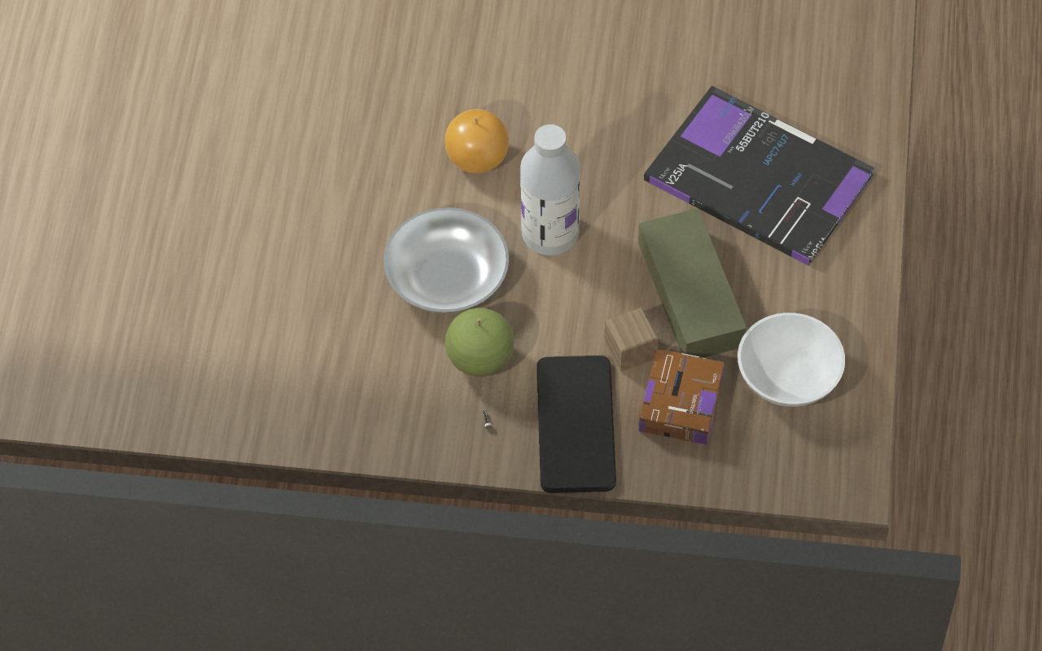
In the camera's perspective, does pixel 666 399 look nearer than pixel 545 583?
No

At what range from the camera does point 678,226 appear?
110.84 inches

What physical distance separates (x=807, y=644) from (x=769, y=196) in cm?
82.5

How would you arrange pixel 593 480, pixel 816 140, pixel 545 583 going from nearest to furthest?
pixel 545 583, pixel 593 480, pixel 816 140

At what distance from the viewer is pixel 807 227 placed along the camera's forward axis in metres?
2.84

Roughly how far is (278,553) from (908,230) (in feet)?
5.46

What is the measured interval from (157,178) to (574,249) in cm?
43.2

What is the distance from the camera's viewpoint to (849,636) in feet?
6.90

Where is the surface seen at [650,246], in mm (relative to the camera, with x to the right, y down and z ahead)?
(128, -78, 2803)

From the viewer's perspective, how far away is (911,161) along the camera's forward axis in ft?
11.98

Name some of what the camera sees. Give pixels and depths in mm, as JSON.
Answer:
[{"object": "cube", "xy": [631, 339], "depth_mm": 2740}, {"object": "book", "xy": [759, 175], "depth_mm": 2875}]

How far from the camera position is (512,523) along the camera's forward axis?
203.9 cm

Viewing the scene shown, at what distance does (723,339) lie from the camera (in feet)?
9.04

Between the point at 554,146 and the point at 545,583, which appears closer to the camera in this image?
the point at 545,583

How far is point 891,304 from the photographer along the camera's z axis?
110.44 inches

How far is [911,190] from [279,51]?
997mm

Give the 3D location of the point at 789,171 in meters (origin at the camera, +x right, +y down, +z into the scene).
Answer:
(0.271, -0.156, 2.878)

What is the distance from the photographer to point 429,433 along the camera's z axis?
273.2 cm
